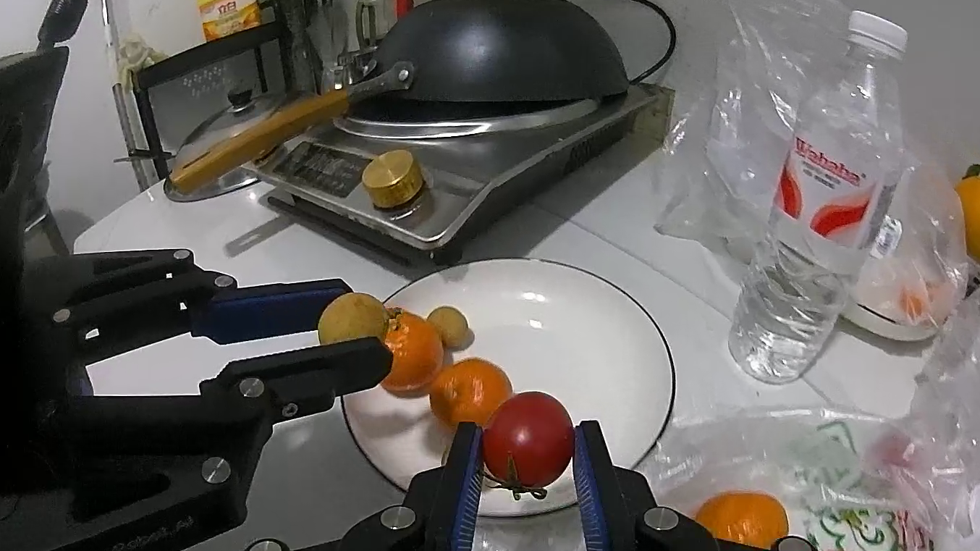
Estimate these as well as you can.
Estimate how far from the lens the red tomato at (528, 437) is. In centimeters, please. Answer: Approximately 11.1cm.
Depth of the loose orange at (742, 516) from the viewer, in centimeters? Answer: Approximately 15.4cm.
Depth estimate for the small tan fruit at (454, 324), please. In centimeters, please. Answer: Approximately 25.8cm.
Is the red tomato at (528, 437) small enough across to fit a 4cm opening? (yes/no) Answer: Yes.
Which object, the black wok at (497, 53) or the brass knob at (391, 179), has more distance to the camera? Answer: The black wok.
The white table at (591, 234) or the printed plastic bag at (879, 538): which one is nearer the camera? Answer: The printed plastic bag.
